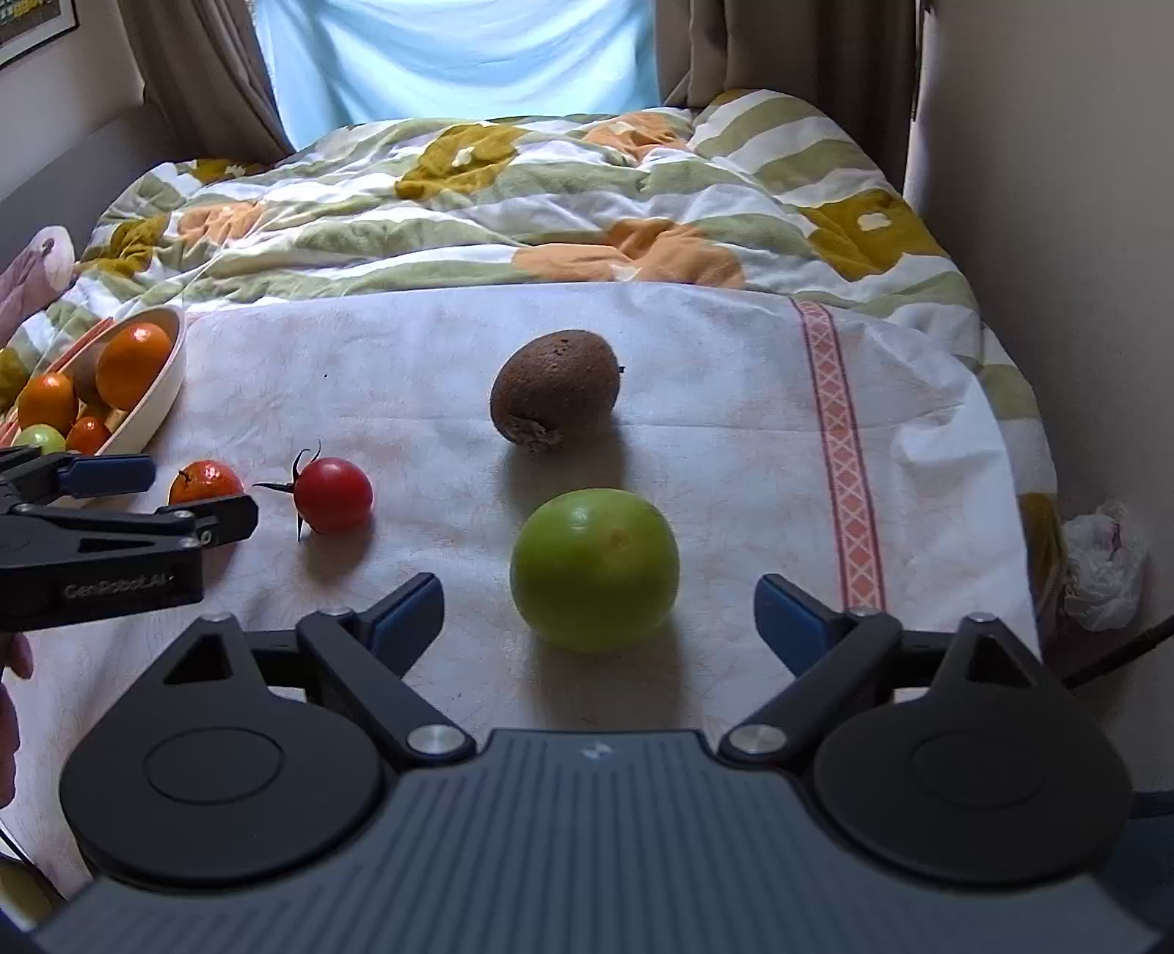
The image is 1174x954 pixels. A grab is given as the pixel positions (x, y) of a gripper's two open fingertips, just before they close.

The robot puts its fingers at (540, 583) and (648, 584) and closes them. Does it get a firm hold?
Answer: No

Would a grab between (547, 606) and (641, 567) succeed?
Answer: No

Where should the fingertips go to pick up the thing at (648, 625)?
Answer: [[484, 609], [705, 572]]

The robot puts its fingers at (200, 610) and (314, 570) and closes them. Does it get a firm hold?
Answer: No

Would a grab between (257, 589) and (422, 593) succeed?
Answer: No

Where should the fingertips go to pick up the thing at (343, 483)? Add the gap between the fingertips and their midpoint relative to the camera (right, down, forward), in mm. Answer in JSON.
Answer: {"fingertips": [[321, 558], [357, 461]], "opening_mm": 50, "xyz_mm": [-108, 24, 214]}

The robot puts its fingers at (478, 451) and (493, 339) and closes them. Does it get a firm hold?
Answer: No

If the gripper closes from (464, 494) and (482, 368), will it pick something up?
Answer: No

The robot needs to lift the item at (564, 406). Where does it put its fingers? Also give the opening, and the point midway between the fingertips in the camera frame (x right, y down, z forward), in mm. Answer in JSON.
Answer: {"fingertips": [[472, 432], [646, 402]], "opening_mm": 76, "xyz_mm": [-15, -14, 232]}

